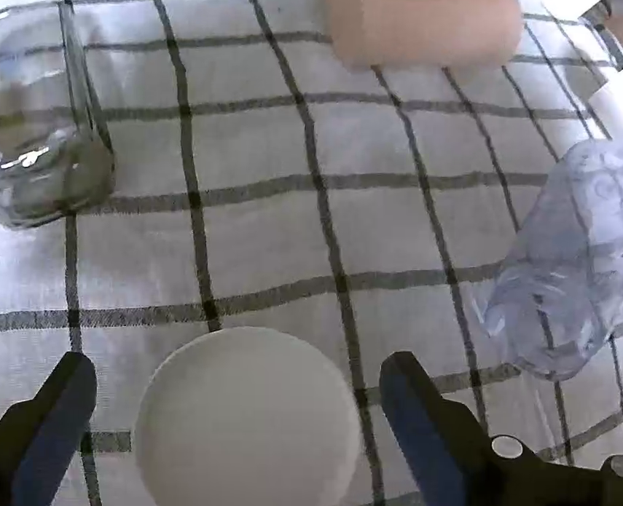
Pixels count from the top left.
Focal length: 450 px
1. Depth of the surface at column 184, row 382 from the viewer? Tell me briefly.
Estimated at 90 mm.
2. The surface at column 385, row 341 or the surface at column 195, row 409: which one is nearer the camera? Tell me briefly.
The surface at column 195, row 409 is nearer the lens.
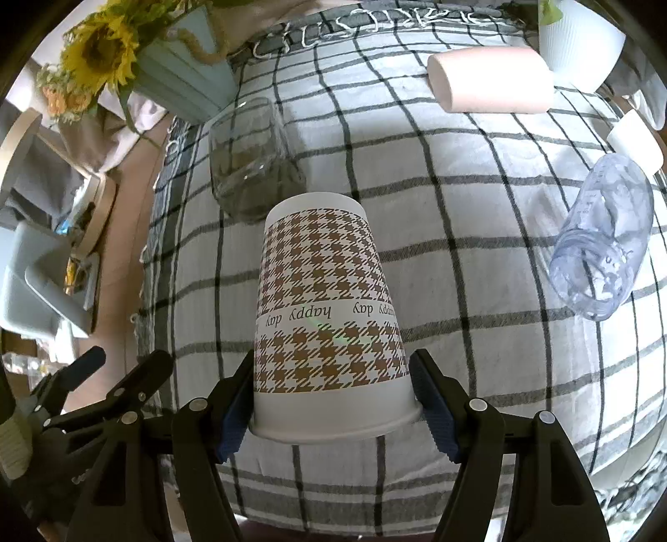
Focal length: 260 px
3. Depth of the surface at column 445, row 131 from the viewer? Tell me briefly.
Estimated at 174 mm.
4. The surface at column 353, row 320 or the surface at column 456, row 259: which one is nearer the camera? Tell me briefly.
The surface at column 353, row 320 is nearer the lens.
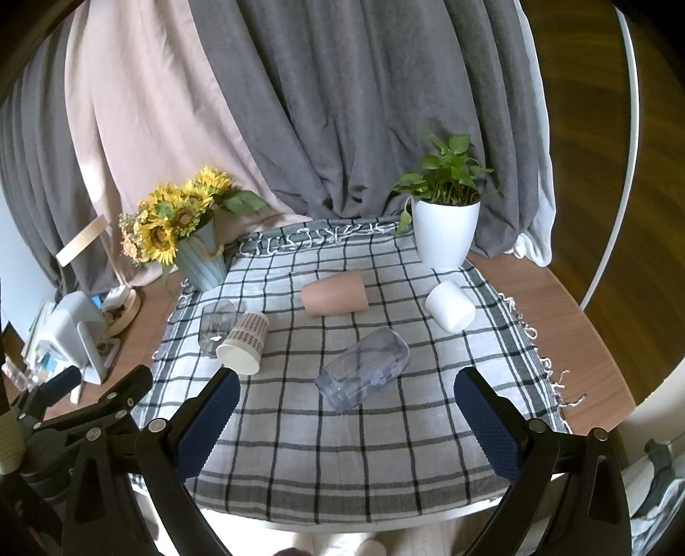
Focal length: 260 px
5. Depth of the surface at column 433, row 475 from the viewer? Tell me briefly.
Estimated at 244 mm.
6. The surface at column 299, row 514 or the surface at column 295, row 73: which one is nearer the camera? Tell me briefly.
The surface at column 299, row 514 is nearer the lens.
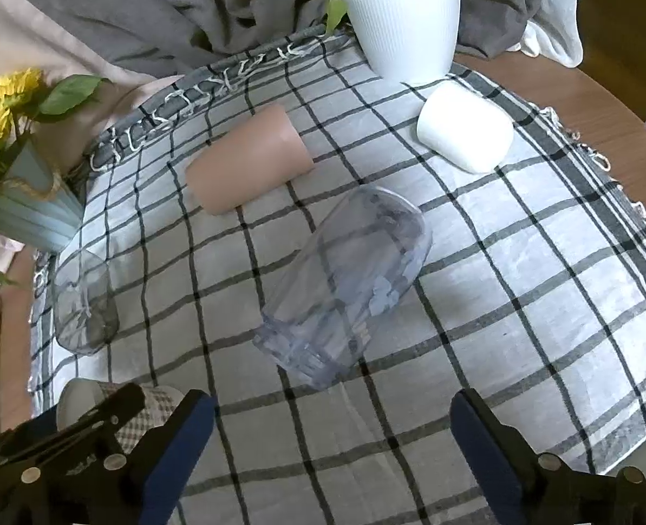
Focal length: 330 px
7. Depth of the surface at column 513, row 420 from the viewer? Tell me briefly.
Estimated at 168 mm.
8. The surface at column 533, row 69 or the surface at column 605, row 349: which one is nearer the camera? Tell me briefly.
The surface at column 605, row 349 is nearer the lens.
